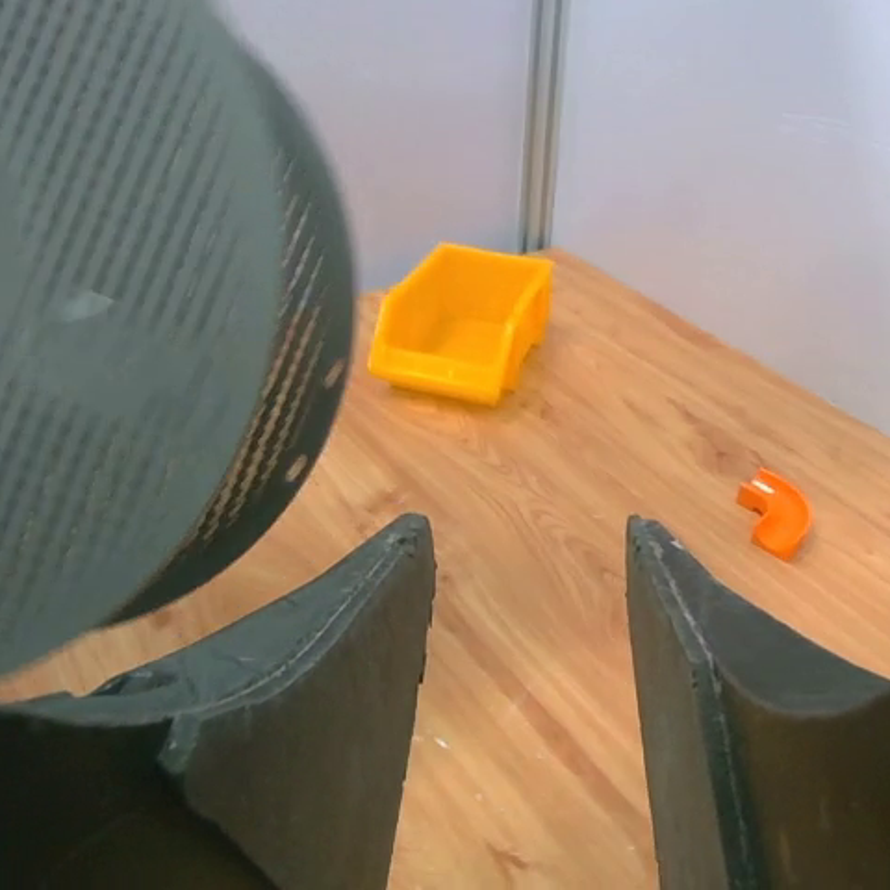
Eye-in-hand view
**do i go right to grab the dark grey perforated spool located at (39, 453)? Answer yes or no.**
No.

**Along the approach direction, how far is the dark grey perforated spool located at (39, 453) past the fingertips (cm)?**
That'd be 1.9 cm.

